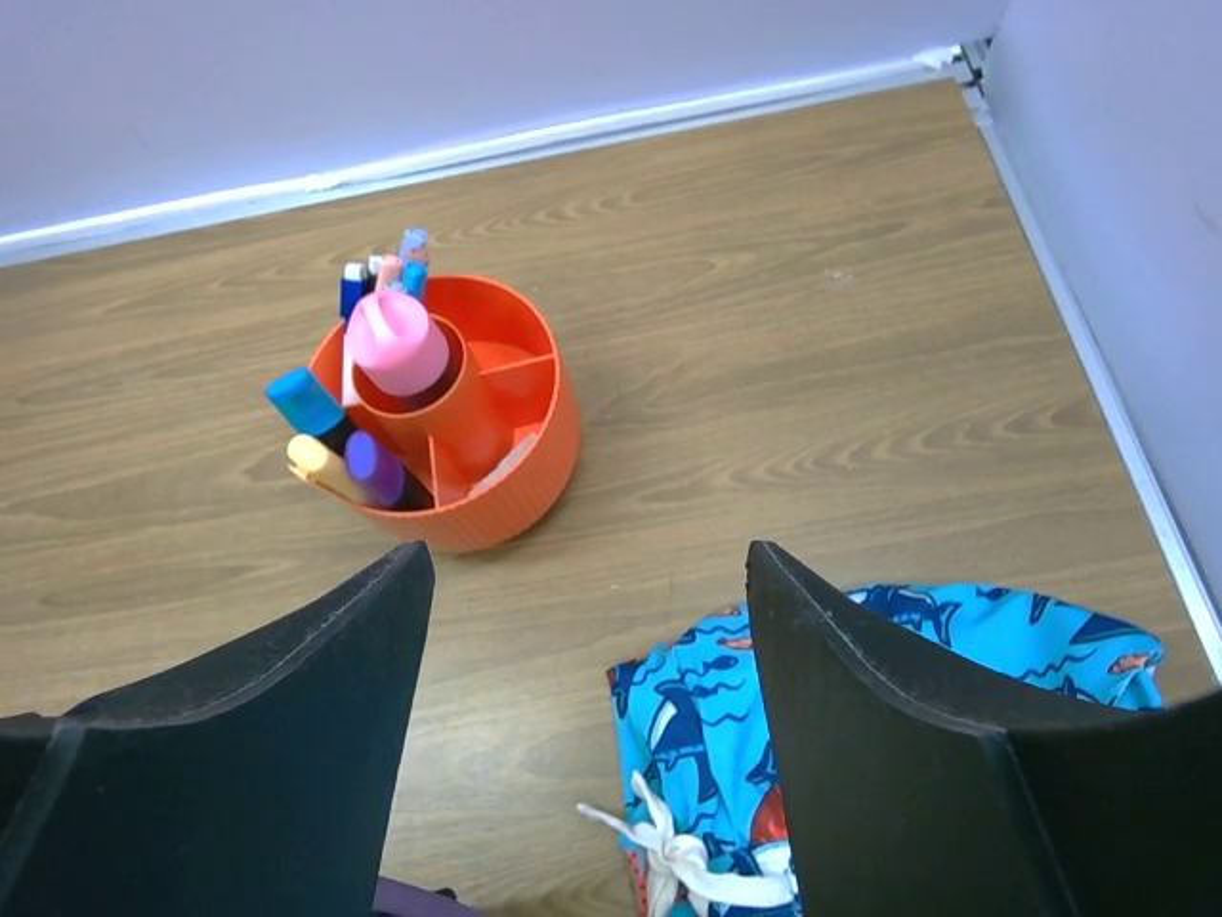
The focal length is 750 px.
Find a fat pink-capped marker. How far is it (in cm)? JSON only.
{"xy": [401, 348], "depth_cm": 35.0}
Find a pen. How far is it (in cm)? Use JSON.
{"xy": [298, 396], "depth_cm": 38.4}
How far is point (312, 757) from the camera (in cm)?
9.1
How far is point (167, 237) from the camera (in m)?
0.62
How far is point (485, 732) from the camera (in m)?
0.42
